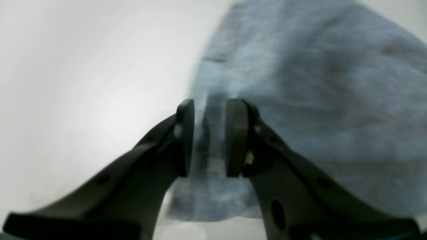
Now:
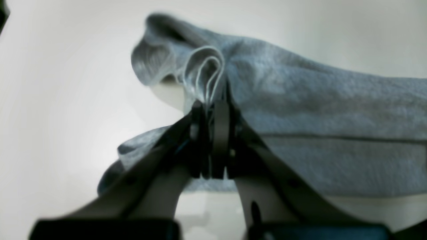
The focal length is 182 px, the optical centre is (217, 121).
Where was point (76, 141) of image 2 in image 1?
[35, 102]
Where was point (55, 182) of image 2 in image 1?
[10, 154]
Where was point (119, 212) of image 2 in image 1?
on the gripper
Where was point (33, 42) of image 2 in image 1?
out of view
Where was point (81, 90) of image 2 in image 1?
[40, 27]
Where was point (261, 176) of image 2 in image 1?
on the gripper
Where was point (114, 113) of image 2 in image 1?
[87, 66]
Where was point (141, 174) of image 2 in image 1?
on the gripper
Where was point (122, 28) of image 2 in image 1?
out of view
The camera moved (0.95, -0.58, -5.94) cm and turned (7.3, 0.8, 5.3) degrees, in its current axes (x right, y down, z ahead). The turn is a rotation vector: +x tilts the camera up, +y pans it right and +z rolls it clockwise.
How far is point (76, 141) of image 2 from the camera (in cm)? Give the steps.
In image 1: (35, 102)
Lens distortion: small
Without the rotation = (35, 102) rotated by (-7.3, -0.8, -5.3) degrees = (30, 142)
Parallax in x = 30 - 76 = -46 px
Pixels from centre = 30 - 217 = -187 px
Depth = (focal length * move right - pixels from centre * move ahead) / parallax = (182 * 0.95 - (-187) * (-5.94)) / (-46) = (172.9 - 1110.78) / (-46) = -937.88 / (-46) = 20.4 cm
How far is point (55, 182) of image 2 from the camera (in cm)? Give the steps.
In image 1: (10, 154)
Lens distortion: too large to triangulate
Depth ≈ 19.7 cm
